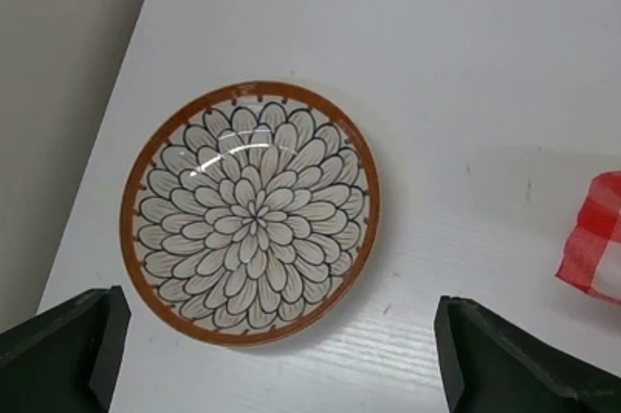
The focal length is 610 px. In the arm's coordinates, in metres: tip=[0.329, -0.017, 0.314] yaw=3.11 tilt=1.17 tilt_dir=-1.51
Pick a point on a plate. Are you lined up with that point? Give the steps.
Plate: pixel (251, 211)
Spot straight below the gripper: (388, 378)
Error right in the picture ≈ -0.104 m
Error up in the picture ≈ 0.131 m
Picture right, in the arm's axes = (cos(yaw), sin(yaw)) = (cos(3.11), sin(3.11)) = (-1.000, 0.032)
Picture up, in the arm's axes = (-sin(yaw), cos(yaw)) = (-0.032, -1.000)
Move = error right × picture right + error up × picture up = -0.104 × (-1.000, 0.032) + 0.131 × (-0.032, -1.000) = (0.100, -0.134) m
New position = tip + move = (0.329, -0.017) + (0.100, -0.134) = (0.429, -0.151) m
Distance to move = √(0.100² + (-0.134)²) = 0.167 m
Lined up (within 0.02 m)? 0.167 ≥ 0.02, so no
